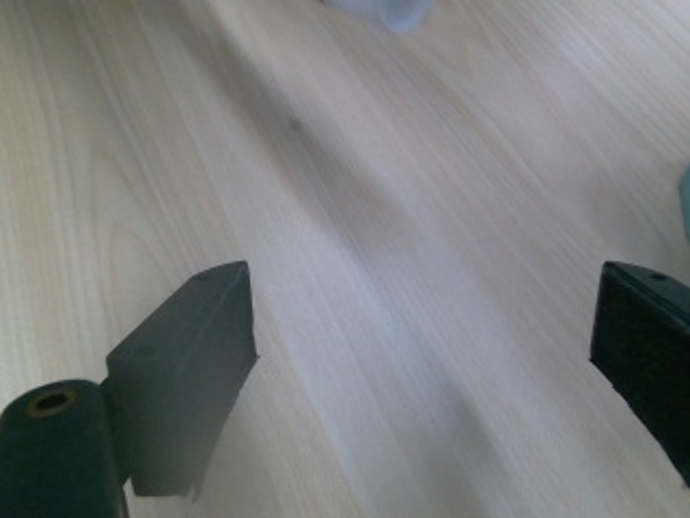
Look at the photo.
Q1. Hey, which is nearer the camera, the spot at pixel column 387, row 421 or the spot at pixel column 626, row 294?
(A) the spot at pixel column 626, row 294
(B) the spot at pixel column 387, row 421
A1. (A)

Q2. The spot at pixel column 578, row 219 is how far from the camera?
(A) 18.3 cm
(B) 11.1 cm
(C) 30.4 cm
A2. (A)

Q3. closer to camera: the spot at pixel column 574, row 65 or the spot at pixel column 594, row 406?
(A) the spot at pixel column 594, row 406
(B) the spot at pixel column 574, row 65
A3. (A)

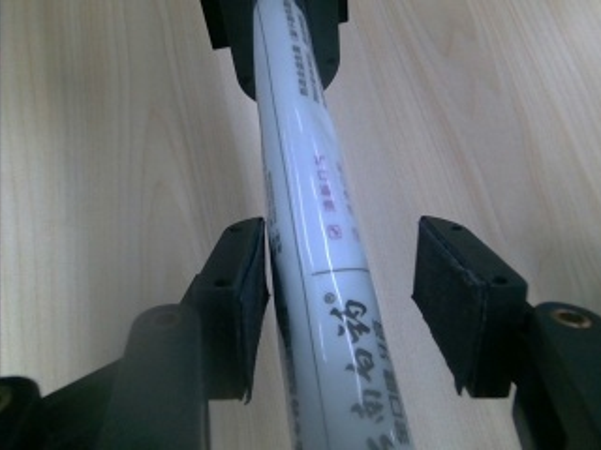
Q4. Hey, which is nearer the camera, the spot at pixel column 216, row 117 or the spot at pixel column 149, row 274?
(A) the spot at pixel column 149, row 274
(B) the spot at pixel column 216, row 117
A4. (A)

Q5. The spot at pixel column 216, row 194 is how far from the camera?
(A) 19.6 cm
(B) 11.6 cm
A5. (A)

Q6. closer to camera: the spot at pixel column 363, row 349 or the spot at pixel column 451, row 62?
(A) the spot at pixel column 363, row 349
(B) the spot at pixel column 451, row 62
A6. (A)

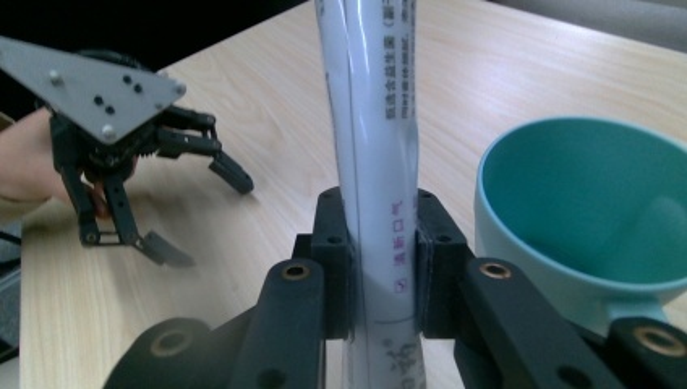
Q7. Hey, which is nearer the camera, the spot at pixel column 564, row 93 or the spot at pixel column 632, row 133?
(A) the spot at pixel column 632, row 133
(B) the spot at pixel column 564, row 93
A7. (A)

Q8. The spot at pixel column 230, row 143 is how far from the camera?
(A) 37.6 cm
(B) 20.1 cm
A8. (A)

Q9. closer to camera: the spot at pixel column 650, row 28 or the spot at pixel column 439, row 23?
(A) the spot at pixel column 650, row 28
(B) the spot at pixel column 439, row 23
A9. (B)

